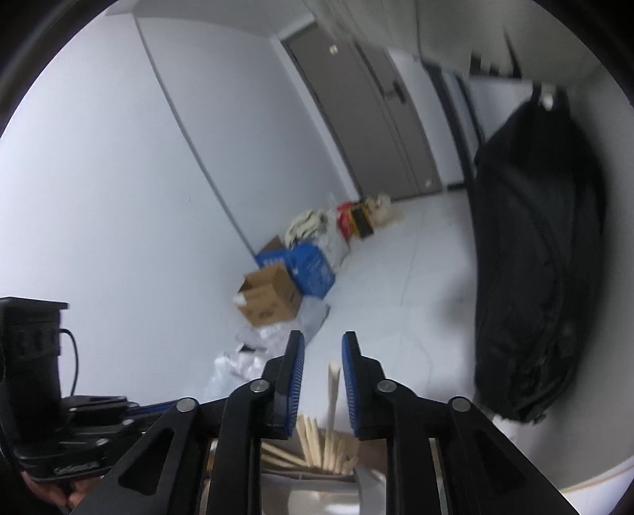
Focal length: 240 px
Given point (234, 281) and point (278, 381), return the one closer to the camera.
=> Point (278, 381)
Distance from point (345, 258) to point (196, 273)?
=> ~96.8 centimetres
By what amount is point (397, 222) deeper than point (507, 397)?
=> ~156.4 centimetres
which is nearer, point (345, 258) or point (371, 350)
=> Point (371, 350)
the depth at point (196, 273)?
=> ~103.0 centimetres
